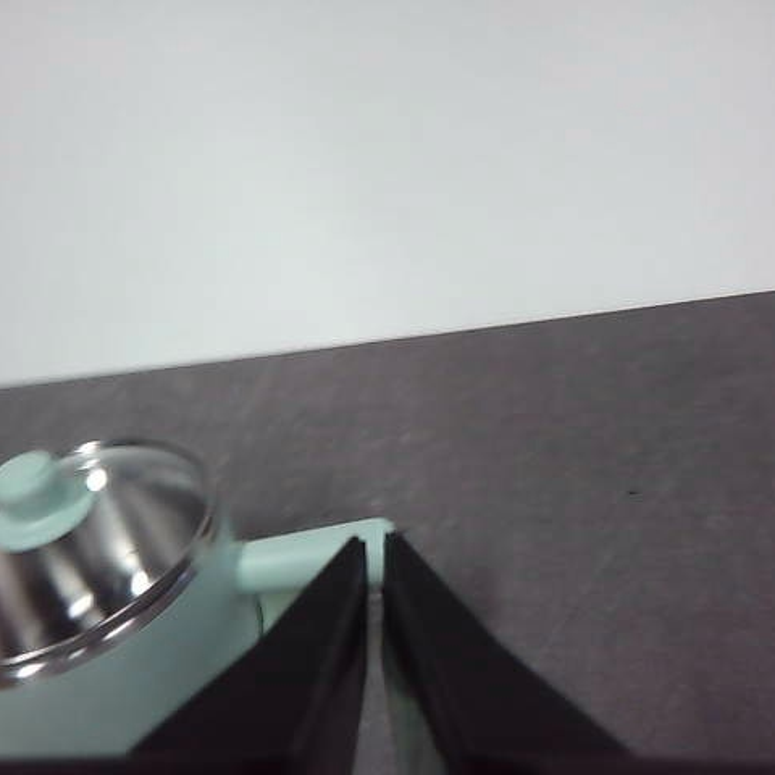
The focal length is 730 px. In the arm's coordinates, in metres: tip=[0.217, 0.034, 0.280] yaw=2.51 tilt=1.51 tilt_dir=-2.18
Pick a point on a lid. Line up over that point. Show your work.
Lid: at (70, 552)
Spot straight below the gripper: below the picture
Offset right in the picture ≈ -0.184 m
Offset up in the picture ≈ 0.196 m
Picture right, in the arm's axes = (cos(yaw), sin(yaw)) = (cos(2.51), sin(2.51)) = (-0.807, 0.590)
Picture up, in the arm's axes = (-sin(yaw), cos(yaw)) = (-0.590, -0.807)
Move = offset right × picture right + offset up × picture up = -0.184 × (-0.807, 0.590) + 0.196 × (-0.590, -0.807) = (0.033, -0.267) m
Target = tip + move = (0.217, 0.034) + (0.033, -0.267) = (0.250, -0.233) m
Length of the move = √(0.033² + (-0.267)²) = 0.269 m
Lined up to begin with (within 0.02 m)? 0.269 ≥ 0.02, so no
